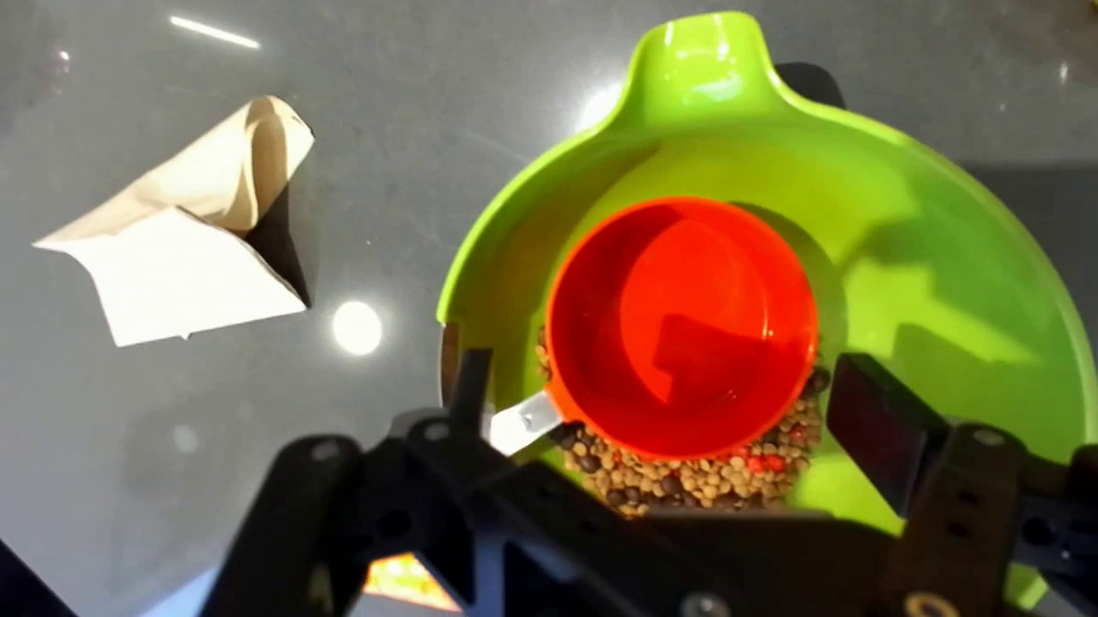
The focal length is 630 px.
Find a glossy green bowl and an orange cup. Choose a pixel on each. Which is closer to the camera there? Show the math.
Glossy green bowl: pixel (909, 197), depth ≈ 19.2 cm
Orange cup: pixel (694, 308), depth ≈ 25.8 cm
Comparison: 19.2 < 25.8
Closer to the camera: glossy green bowl
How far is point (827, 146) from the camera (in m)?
0.189
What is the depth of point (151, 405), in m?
0.405
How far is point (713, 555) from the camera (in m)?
0.087
